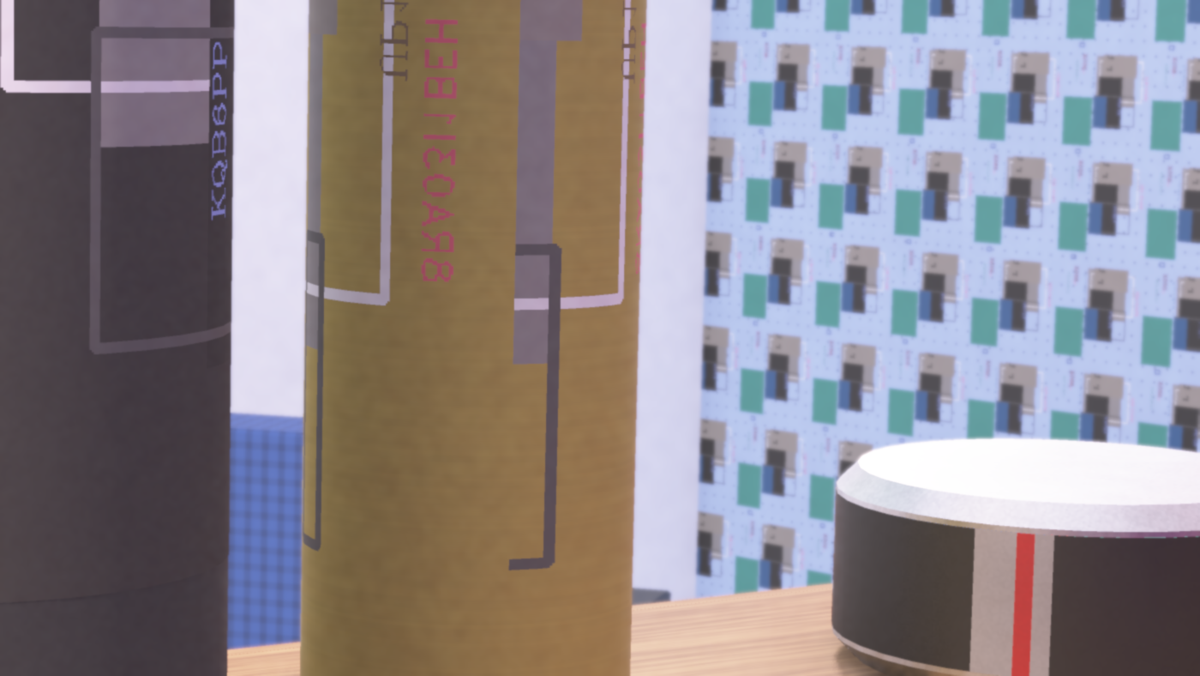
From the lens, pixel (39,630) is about 39 centimeters away.
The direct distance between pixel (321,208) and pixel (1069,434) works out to 419 centimeters.
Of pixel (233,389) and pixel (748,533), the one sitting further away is pixel (748,533).
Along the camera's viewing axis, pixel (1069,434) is 459 centimeters out.
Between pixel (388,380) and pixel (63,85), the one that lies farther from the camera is pixel (388,380).
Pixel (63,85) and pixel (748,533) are 470 centimeters apart.
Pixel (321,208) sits 47 centimeters from the camera.
